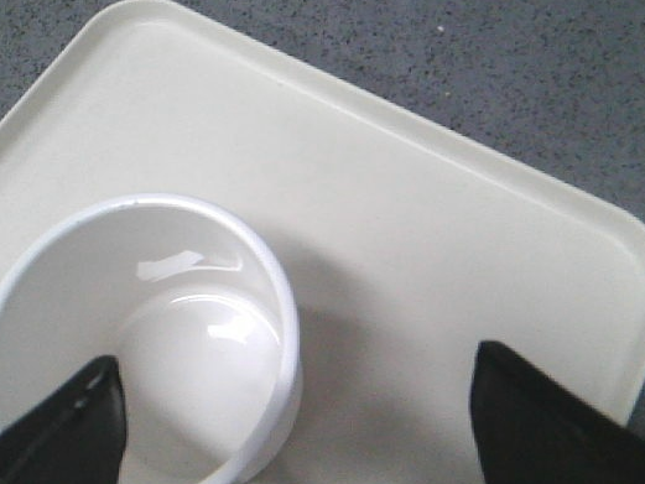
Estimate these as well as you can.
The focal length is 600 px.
Question: am i right that the surface at <167, 72> is further from camera than the surface at <598, 417>
Answer: Yes.

Question: Is the surface at <203, 256> in front of the surface at <474, 211>, as seen from the camera?
Answer: Yes.

Question: Find the difference in distance from the camera, the surface at <140, 410> versus the surface at <107, 396>.
Answer: 145 millimetres.

